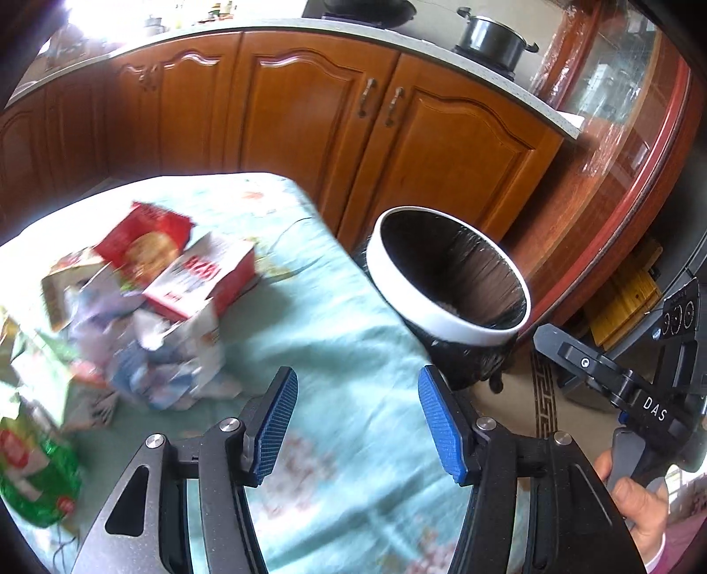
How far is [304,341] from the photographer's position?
175 millimetres

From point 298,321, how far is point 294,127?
604 mm

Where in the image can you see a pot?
(491, 35)

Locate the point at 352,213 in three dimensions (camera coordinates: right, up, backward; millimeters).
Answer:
(-15, 218, -714)

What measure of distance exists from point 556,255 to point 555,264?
2.8cm

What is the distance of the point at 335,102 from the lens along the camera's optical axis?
516 millimetres

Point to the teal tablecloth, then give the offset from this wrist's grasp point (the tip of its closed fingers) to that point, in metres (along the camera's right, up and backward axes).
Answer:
(336, 287), offset (-0.017, 0.040, -0.081)

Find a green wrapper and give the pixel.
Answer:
(30, 469)

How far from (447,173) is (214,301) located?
581 millimetres

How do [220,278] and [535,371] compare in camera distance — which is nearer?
[220,278]

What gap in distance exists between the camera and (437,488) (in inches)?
4.99

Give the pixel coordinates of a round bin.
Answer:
(424, 309)

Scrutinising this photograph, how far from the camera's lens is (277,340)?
17.0 cm

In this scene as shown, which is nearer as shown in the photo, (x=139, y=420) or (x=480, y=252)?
(x=139, y=420)

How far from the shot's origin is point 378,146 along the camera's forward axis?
22.45 inches

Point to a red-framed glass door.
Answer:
(619,153)

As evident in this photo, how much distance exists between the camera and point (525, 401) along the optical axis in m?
0.844

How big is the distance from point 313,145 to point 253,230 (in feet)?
1.605

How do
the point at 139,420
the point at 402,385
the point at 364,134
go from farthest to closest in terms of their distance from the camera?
1. the point at 364,134
2. the point at 402,385
3. the point at 139,420

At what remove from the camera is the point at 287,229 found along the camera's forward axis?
0.245m

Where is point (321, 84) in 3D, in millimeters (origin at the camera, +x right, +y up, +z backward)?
(-86, 485, -488)

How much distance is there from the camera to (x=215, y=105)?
56.4 centimetres

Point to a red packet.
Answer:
(141, 237)
